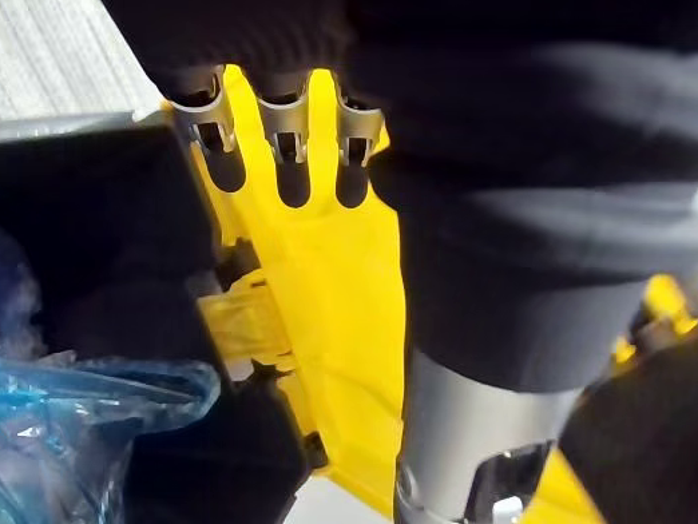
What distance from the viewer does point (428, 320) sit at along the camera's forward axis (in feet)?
0.264

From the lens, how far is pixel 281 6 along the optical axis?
0.067 metres

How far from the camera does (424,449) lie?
10.2 cm

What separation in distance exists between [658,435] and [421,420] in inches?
5.37

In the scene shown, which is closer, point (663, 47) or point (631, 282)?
point (663, 47)

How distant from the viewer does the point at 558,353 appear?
0.071 m

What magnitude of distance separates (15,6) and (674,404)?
80.1 cm

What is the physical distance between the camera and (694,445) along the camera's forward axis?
155 mm

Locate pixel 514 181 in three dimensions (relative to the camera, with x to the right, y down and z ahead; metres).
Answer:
(0.024, -0.012, 0.058)

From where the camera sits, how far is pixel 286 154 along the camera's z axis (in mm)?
167

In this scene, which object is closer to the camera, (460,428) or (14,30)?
(460,428)

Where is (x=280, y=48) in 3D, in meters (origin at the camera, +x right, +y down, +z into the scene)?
(-0.013, -0.040, 0.076)

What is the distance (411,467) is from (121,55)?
2.546ft

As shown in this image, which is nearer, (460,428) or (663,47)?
(663,47)

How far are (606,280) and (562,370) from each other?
20mm

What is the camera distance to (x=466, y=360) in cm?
7.9

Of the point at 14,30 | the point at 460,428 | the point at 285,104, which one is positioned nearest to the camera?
the point at 460,428

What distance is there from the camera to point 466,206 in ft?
0.200

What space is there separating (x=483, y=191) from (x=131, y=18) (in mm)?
74

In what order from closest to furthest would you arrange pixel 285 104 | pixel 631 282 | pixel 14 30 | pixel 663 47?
pixel 663 47 → pixel 631 282 → pixel 285 104 → pixel 14 30

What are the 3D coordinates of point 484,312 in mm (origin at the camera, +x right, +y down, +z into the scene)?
(24, 9, 71)

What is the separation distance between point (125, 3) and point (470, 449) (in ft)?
0.382

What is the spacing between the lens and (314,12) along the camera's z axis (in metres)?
0.066
